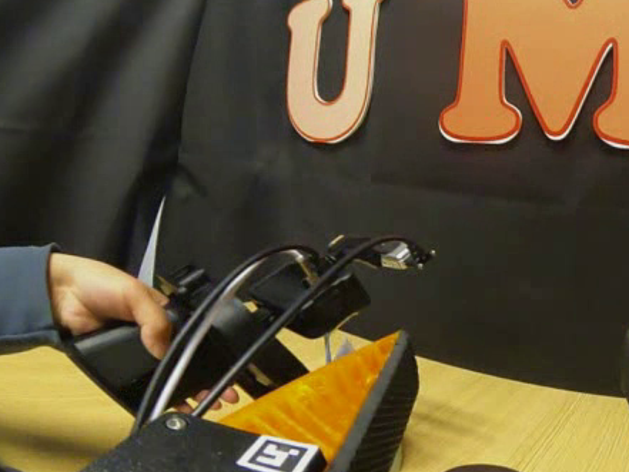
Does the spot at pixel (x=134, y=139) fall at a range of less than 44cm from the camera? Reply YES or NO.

NO

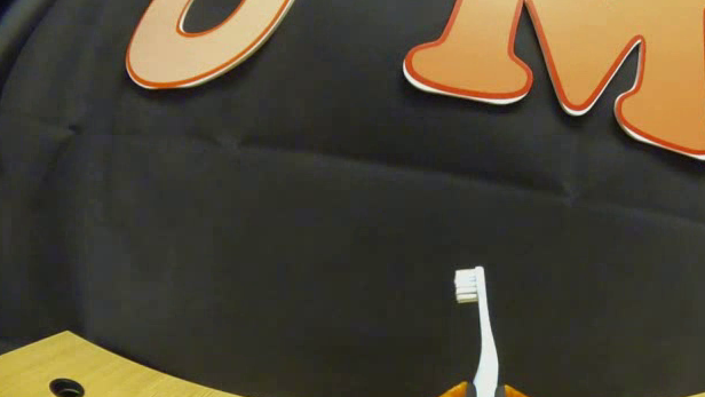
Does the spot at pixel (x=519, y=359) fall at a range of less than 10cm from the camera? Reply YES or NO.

NO

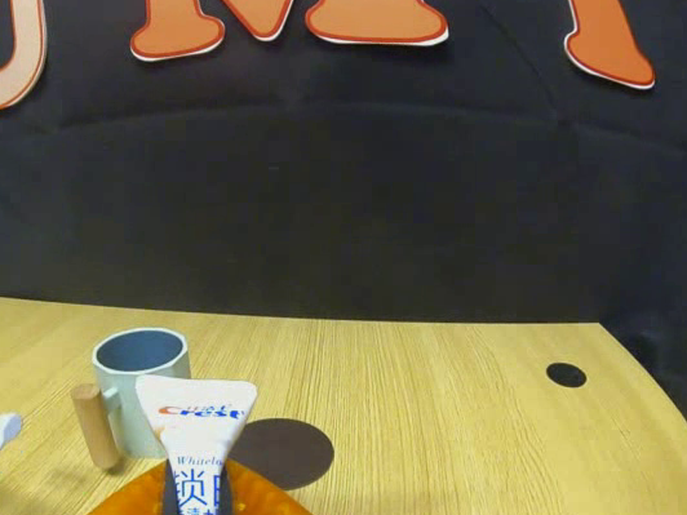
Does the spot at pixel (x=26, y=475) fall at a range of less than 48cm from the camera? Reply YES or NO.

YES

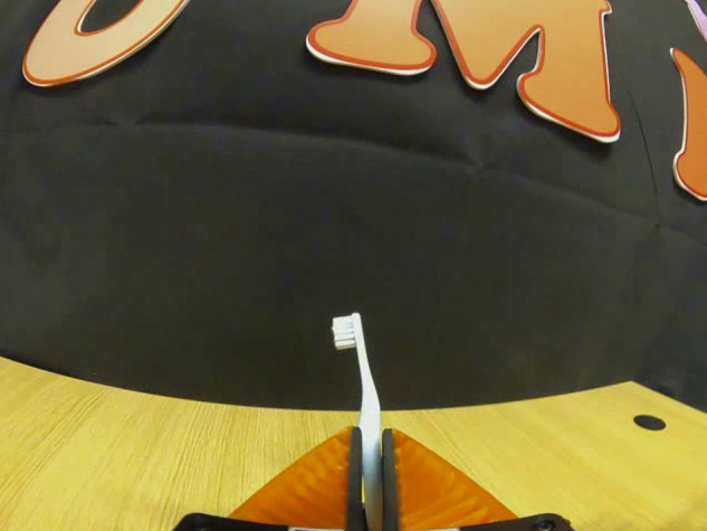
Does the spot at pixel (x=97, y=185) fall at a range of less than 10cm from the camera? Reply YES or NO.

NO

